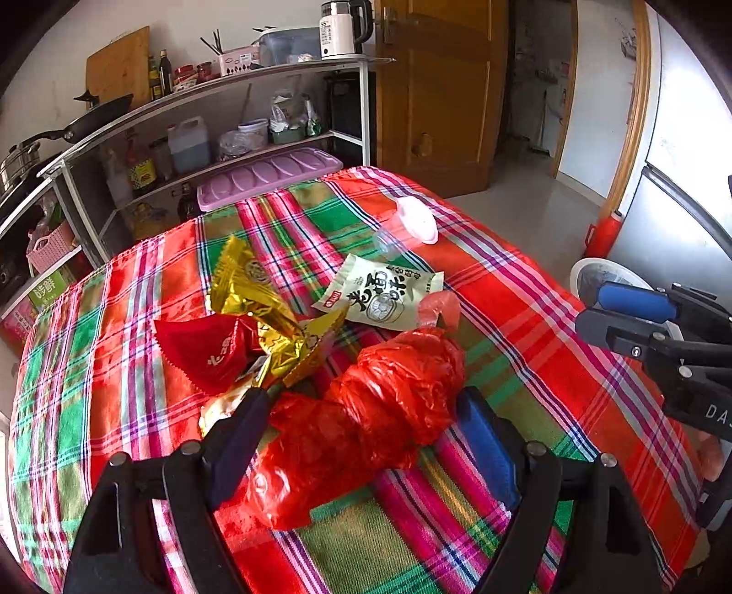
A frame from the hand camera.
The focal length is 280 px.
So how far away from us is the plaid cloth at (526, 320) in this picture?
174 mm
Give me the range from the camera to the spot at (553, 269).
1014 mm
The spot at (475, 168) and the spot at (513, 356): which of them is farther from the lens?
the spot at (475, 168)
Out of the spot at (528, 395) and the spot at (471, 421), which is closer in?
the spot at (471, 421)
